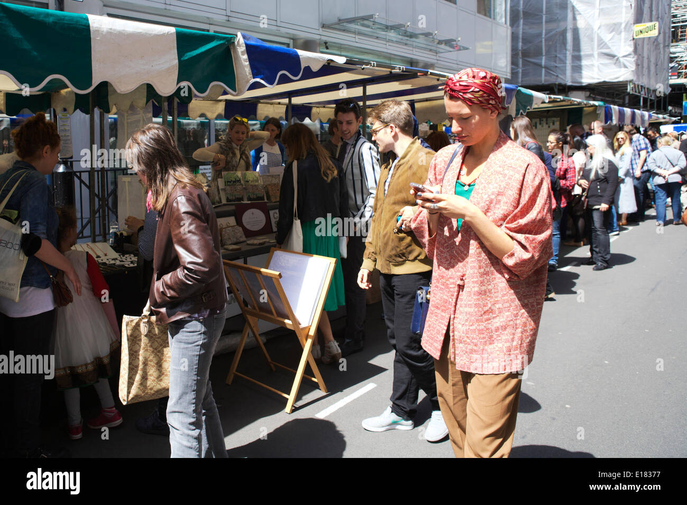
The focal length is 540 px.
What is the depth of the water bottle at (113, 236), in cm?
539.1
